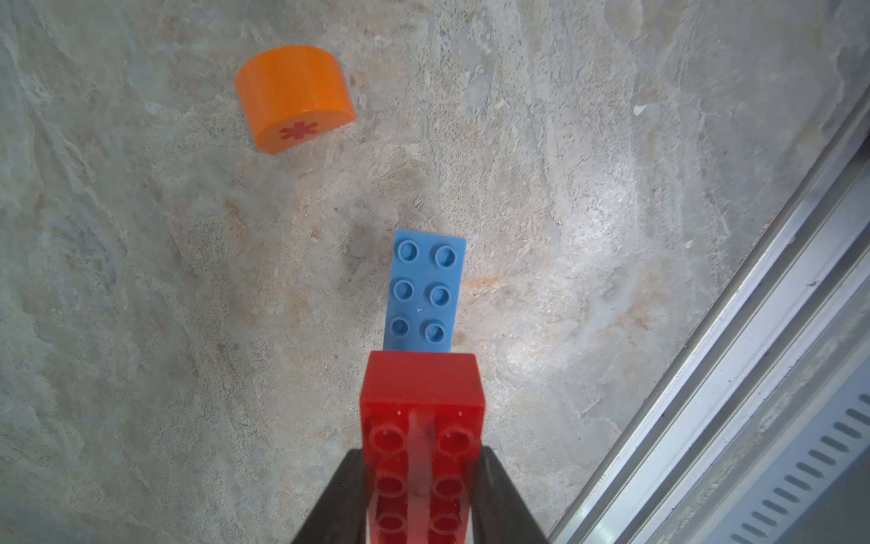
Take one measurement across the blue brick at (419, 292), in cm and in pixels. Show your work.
Actual size ≈ 2.9 cm
Edge pixels: (389, 289), (458, 297)
Size in the image = sqrt((458 - 389)^2 + (297 - 289)^2) = 69 px
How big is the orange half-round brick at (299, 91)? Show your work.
Actual size ≈ 5.8 cm
Edge pixels: (244, 112), (343, 76)
Size in the image = sqrt((343 - 244)^2 + (112 - 76)^2) = 105 px
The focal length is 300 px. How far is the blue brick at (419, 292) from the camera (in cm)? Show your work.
Depth = focal length * actual size / size in the image = 300 * 2.9 / 69 = 12.6 cm
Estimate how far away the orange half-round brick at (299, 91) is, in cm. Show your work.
Depth = focal length * actual size / size in the image = 300 * 5.8 / 105 = 16.6 cm
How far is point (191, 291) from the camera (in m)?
0.226
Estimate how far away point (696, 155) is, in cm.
17.7
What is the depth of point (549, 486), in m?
0.236
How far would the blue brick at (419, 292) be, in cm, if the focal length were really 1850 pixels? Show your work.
Depth = focal length * actual size / size in the image = 1850 * 2.9 / 69 = 77.8 cm
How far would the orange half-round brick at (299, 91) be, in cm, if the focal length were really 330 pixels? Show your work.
Depth = focal length * actual size / size in the image = 330 * 5.8 / 105 = 18.2 cm
